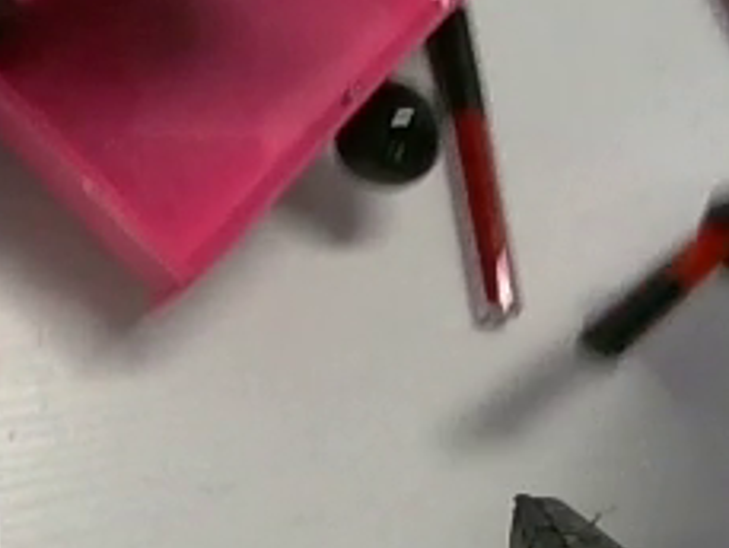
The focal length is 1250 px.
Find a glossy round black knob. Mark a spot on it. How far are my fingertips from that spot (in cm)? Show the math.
Where the fingertips would meet: pixel (246, 522), depth ≈ 14.9 cm
Glossy round black knob: pixel (389, 144), depth ≈ 33.5 cm
Ahead = object depth - fingertip depth = 33.5 - 14.9 = 18.6 cm
Right of the fingertips ≈ 3.2 cm
Down from the fingertips ≈ -8.0 cm
Total distance = √(ahead² + right² + down²) = √(18.6² + 3.2² + (-8.0)²) = 20.5 cm
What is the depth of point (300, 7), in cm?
36.4
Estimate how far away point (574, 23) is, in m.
0.439
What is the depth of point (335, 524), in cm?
34.3
